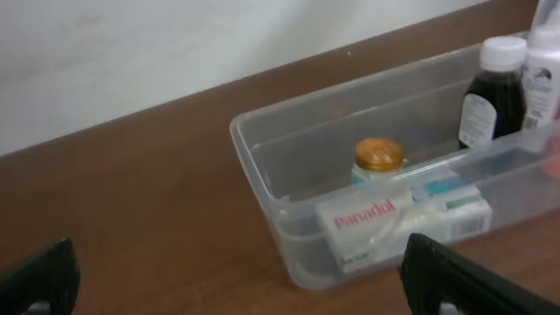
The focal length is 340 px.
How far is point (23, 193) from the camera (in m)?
0.453
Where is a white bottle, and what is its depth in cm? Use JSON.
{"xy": [549, 60], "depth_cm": 27.2}
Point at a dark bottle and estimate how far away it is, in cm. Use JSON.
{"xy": [494, 109], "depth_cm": 29.0}
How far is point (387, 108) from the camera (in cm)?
31.5
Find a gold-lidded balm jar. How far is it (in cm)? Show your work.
Location: (379, 150)
Edges: (355, 161), (403, 161)
Size in pixels = 403 - 355 = 48 px
Real size ~ 3.9 cm
Depth = focal length * real size / size in pixels = 340 * 3.9 / 48 = 27.6 cm
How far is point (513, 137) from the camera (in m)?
0.214
